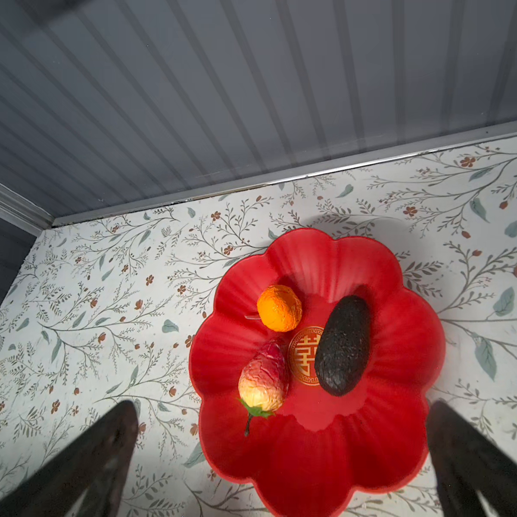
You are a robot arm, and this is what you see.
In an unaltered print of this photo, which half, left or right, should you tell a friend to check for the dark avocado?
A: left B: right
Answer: B: right
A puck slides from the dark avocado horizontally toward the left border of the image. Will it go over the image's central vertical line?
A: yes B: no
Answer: A: yes
